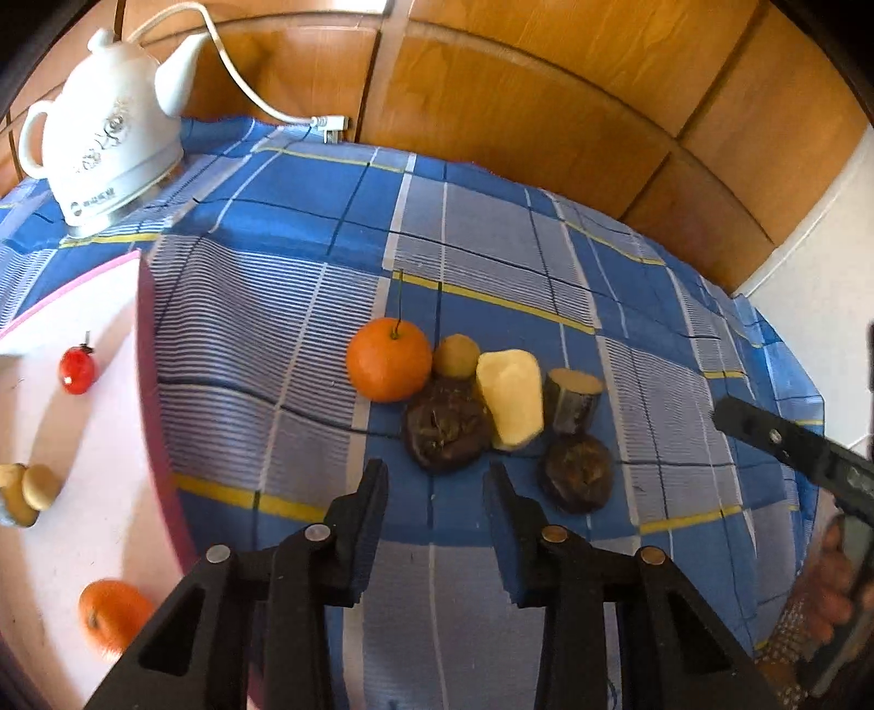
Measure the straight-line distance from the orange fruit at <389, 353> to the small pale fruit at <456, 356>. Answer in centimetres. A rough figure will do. 4
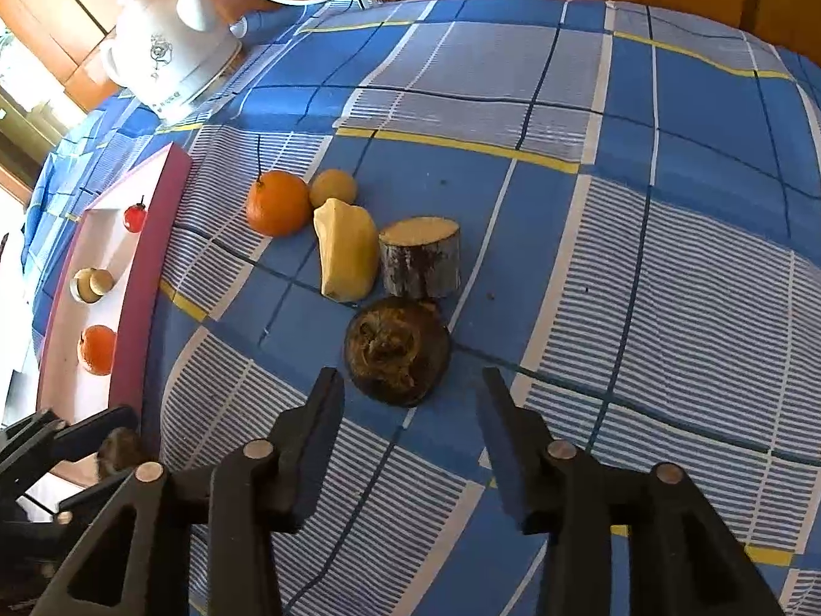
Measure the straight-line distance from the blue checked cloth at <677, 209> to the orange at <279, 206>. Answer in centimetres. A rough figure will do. 22
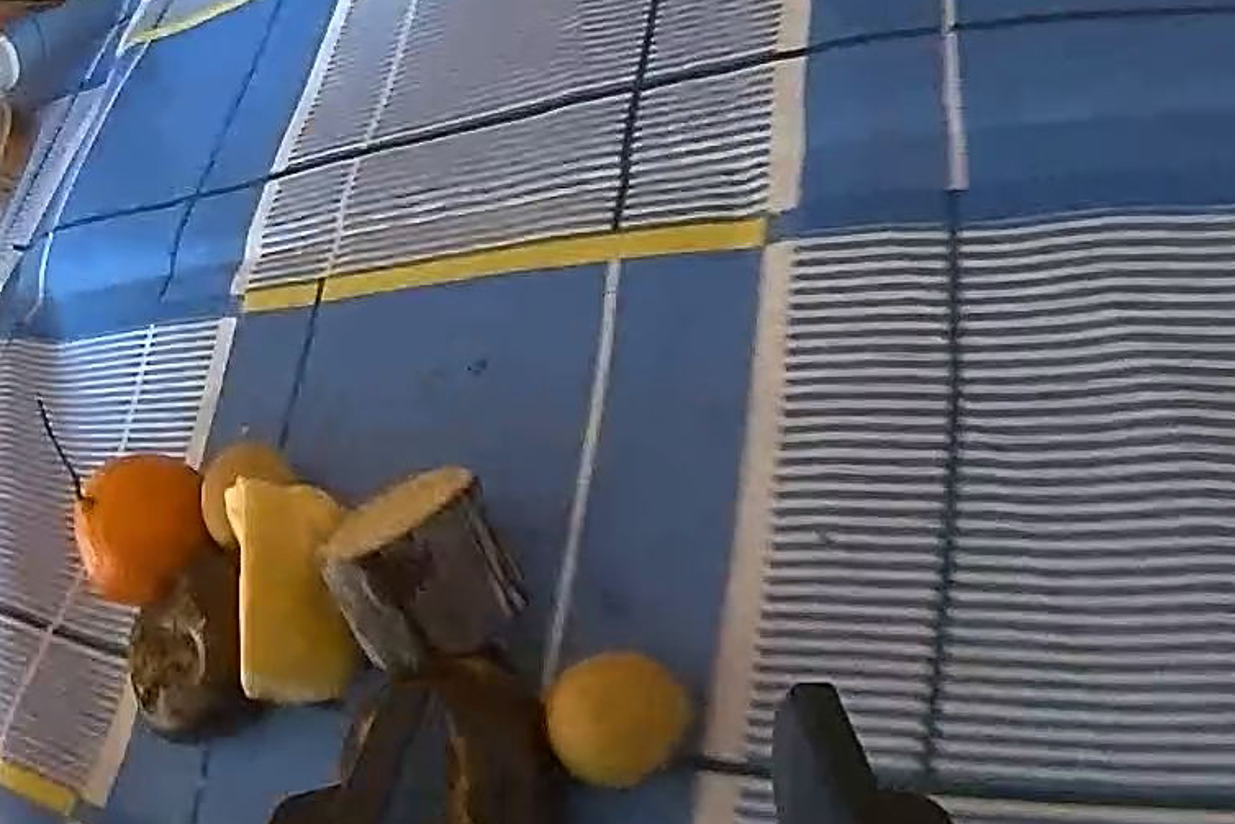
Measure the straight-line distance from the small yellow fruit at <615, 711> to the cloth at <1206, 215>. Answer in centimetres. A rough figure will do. 14
